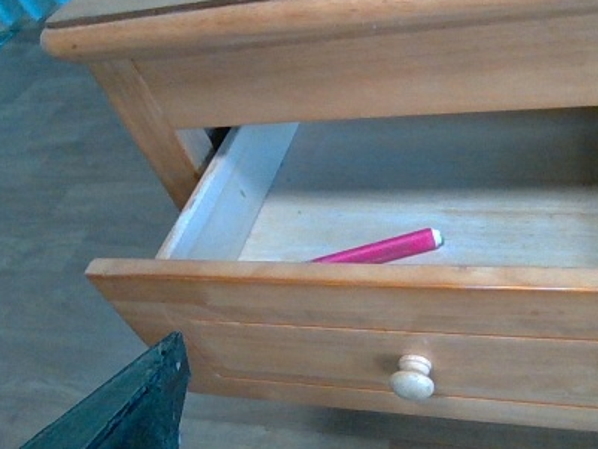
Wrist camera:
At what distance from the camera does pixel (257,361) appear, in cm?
I'd estimate 38cm.
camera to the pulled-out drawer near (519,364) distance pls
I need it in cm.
Depth: 30cm.
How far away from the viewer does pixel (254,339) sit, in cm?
Roughly 36cm.
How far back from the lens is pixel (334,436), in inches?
That's 27in.
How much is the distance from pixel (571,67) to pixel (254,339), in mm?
They're about 237mm apart.
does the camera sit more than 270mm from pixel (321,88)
yes
